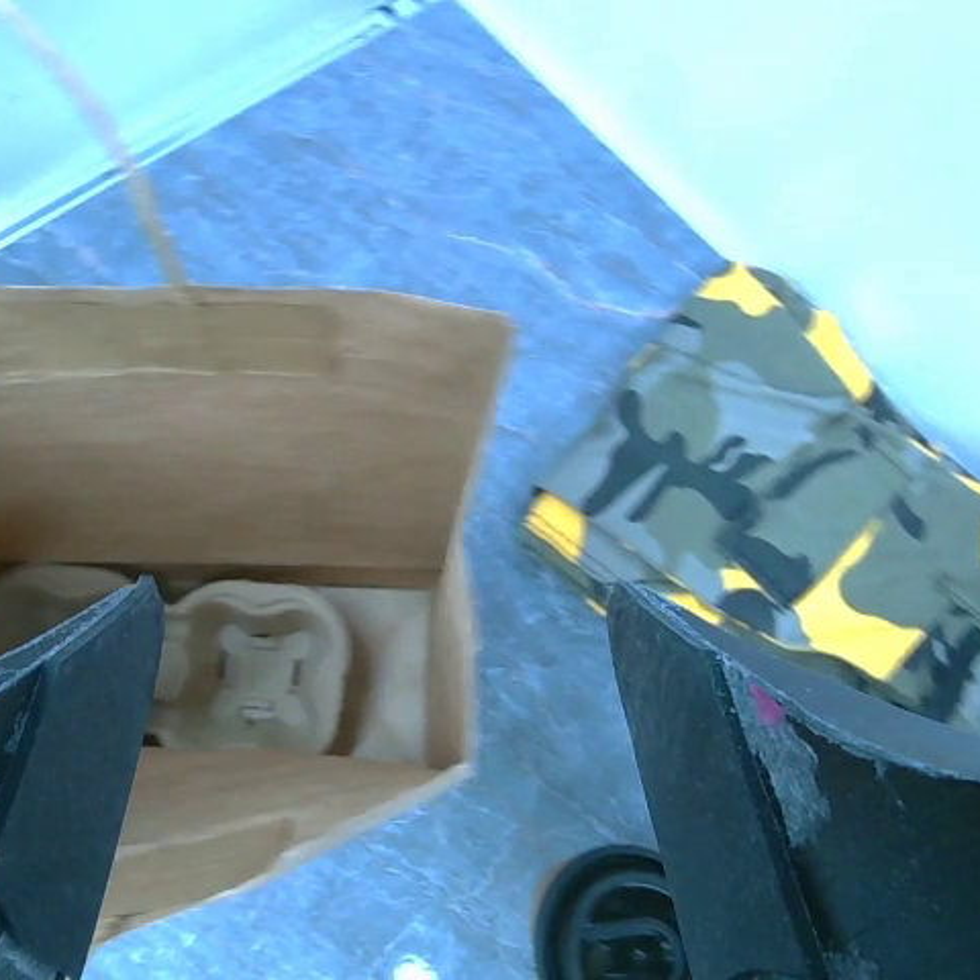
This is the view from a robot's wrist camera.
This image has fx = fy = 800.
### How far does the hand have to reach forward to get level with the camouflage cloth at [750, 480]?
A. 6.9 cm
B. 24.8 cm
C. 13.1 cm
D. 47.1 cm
B. 24.8 cm

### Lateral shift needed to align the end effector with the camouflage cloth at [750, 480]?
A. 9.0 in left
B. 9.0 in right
B. 9.0 in right

